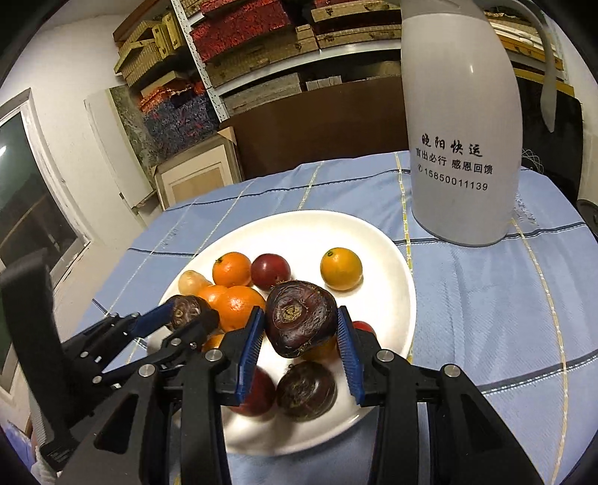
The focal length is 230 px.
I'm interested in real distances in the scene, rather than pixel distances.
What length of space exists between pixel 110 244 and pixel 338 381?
1.41 meters

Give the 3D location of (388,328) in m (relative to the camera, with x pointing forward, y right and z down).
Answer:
(0.155, 0.065, 0.055)

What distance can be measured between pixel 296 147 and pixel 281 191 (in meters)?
0.66

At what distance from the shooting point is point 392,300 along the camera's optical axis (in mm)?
166

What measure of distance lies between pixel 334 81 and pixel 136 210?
1306 millimetres

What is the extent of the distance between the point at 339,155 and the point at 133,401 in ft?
3.41

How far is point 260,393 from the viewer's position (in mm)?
127

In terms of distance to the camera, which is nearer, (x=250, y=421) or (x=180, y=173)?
(x=250, y=421)

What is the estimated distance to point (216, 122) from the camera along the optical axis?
1.04 metres

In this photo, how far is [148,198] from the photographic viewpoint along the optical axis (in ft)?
3.93

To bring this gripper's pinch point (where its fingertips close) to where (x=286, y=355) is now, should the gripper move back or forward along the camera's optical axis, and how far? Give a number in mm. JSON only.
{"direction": "back", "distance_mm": 18}

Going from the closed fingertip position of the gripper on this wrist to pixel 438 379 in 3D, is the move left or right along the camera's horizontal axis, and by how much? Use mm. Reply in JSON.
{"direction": "right", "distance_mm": 49}

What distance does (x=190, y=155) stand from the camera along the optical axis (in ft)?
3.51

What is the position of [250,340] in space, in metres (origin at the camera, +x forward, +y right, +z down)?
(0.090, -0.021, 0.036)

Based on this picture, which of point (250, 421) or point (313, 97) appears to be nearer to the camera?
point (250, 421)

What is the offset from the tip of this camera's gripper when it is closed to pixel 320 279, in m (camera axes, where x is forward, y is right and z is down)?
(0.098, 0.018, -0.012)

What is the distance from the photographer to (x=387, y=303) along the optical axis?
17.1 centimetres

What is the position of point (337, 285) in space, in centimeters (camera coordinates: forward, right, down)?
(19.4, 3.2, 2.7)

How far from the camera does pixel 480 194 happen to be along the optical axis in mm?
161

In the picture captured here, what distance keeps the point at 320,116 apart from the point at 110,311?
98.3cm

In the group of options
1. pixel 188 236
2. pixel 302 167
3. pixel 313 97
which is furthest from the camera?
pixel 313 97

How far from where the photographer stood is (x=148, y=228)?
532 millimetres

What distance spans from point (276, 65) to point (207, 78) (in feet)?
1.18

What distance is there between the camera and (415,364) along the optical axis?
0.467 ft

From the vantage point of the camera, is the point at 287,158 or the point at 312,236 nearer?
the point at 312,236

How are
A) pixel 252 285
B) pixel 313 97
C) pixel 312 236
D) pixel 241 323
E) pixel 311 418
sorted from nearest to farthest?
pixel 311 418
pixel 241 323
pixel 252 285
pixel 312 236
pixel 313 97

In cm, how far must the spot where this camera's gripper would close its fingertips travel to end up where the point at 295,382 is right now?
4.6
